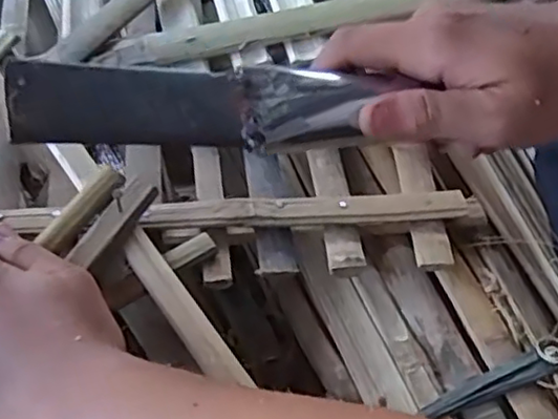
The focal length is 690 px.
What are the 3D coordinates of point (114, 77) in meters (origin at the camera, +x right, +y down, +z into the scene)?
(-0.065, -0.052, 0.268)

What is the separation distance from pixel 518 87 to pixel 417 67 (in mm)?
41

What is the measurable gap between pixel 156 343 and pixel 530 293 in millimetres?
218

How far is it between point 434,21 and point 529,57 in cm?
4.1

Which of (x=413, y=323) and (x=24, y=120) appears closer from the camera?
(x=24, y=120)

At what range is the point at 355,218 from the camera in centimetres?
40.1

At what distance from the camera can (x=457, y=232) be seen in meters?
0.424

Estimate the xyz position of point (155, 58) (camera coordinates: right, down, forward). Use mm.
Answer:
(-79, -96, 434)

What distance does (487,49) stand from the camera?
28.0 centimetres

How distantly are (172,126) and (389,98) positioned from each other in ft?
0.294

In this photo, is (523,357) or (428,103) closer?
(428,103)

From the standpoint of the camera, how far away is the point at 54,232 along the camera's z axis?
35.5 cm

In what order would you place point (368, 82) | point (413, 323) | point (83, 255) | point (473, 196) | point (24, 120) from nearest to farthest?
point (24, 120) → point (368, 82) → point (83, 255) → point (413, 323) → point (473, 196)

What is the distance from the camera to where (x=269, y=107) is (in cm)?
27.9

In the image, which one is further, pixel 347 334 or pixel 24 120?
pixel 347 334

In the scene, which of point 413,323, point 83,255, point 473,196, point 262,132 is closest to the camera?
point 262,132

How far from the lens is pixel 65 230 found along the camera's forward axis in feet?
1.171

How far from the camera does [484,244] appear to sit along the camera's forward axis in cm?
41.3

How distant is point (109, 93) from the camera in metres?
0.263

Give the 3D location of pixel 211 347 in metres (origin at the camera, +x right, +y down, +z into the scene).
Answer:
(-0.034, 0.069, 0.342)

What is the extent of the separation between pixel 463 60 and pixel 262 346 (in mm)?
238

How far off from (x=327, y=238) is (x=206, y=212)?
0.234 ft

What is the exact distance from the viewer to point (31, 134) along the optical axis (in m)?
0.245
